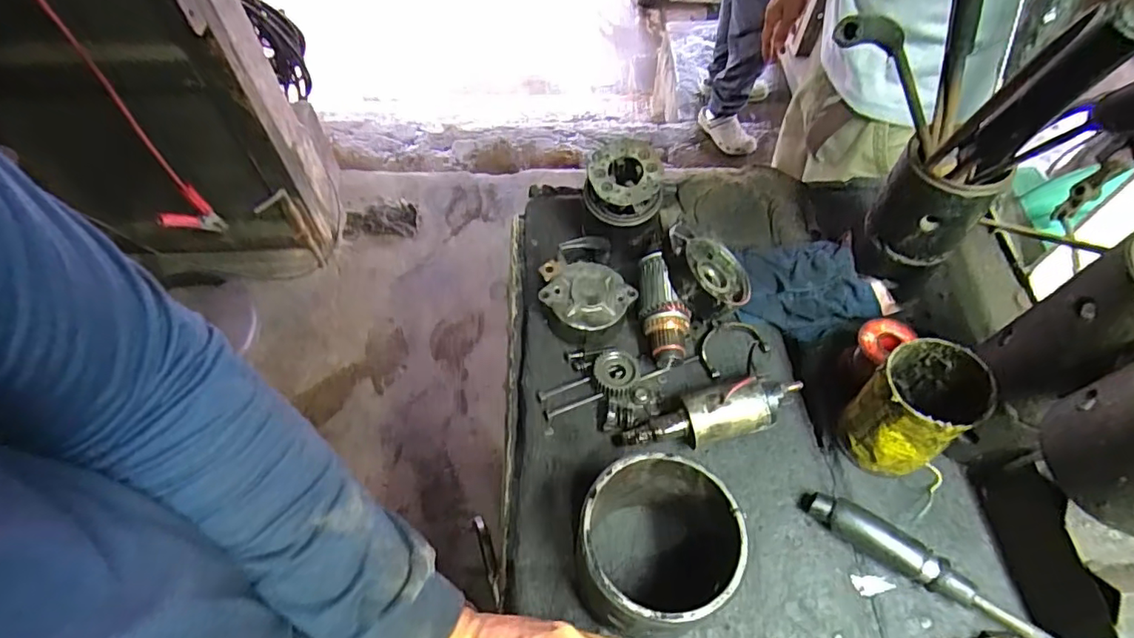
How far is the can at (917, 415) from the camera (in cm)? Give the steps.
Edge pixels: (848, 456), (977, 355)
Real size ≈ 13.6 cm
Size in the image = √((977 - 848)² + (456 - 355)²) = 164 px
Focal length ≈ 570 px
Depth = focal length × real size / size in the image = 570 × 13.6 / 164 = 47.3 cm
